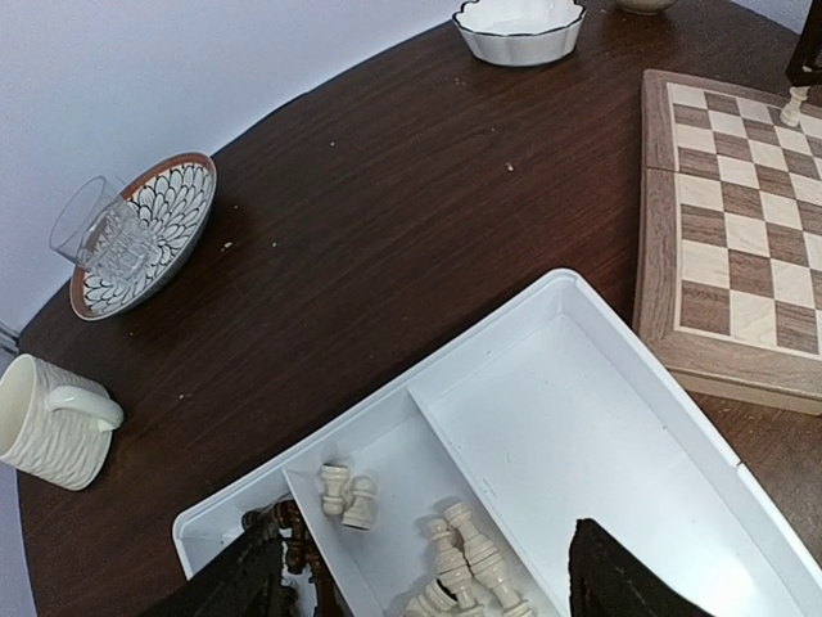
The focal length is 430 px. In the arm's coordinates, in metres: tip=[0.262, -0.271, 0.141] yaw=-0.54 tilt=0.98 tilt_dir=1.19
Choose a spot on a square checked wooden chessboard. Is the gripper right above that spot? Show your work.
Square checked wooden chessboard: pixel (728, 286)
Where the gripper would land: (479, 548)
Error right in the image ≈ 0.154 m
Error up in the image ≈ 0.120 m
Image right, in the arm's axes = (cos(yaw), sin(yaw)) = (cos(-0.54), sin(-0.54)) = (0.858, -0.514)
Image up, in the arm's axes = (-sin(yaw), cos(yaw)) = (0.514, 0.858)
Move = error right × image right + error up × image up = 0.154 × (0.858, -0.514) + 0.120 × (0.514, 0.858) = (0.194, 0.024) m
New position = tip + move = (0.262, -0.271) + (0.194, 0.024) = (0.456, -0.247) m
Length of the move = √(0.194² + 0.024²) = 0.195 m
Lined up (within 0.02 m)? 0.195 ≥ 0.02, so no
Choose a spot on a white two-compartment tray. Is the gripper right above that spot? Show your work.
White two-compartment tray: pixel (543, 418)
Where the gripper would land: (479, 548)
Error right in the image ≈ 0.036 m
Error up in the image ≈ 0.067 m
Image right, in the arm's axes = (cos(yaw), sin(yaw)) = (cos(-0.54), sin(-0.54)) = (0.858, -0.514)
Image up, in the arm's axes = (-sin(yaw), cos(yaw)) = (0.514, 0.858)
Move = error right × image right + error up × image up = 0.036 × (0.858, -0.514) + 0.067 × (0.514, 0.858) = (0.065, 0.039) m
New position = tip + move = (0.262, -0.271) + (0.065, 0.039) = (0.327, -0.232) m
Length of the move = √(0.065² + 0.039²) = 0.076 m
Lined up (within 0.02 m)? 0.076 ≥ 0.02, so no
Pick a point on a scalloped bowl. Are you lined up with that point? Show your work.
Scalloped bowl: pixel (504, 45)
Where the gripper would land: (479, 548)
Error right in the image ≈ 0.058 m
Error up in the image ≈ 0.409 m
Image right, in the arm's axes = (cos(yaw), sin(yaw)) = (cos(-0.54), sin(-0.54)) = (0.858, -0.514)
Image up, in the arm's axes = (-sin(yaw), cos(yaw)) = (0.514, 0.858)
Move = error right × image right + error up × image up = 0.058 × (0.858, -0.514) + 0.409 × (0.514, 0.858) = (0.260, 0.321) m
New position = tip + move = (0.262, -0.271) + (0.260, 0.321) = (0.522, 0.050) m
Length of the move = √(0.260² + 0.321²) = 0.413 m
Lined up (within 0.02 m)? 0.413 ≥ 0.02, so no
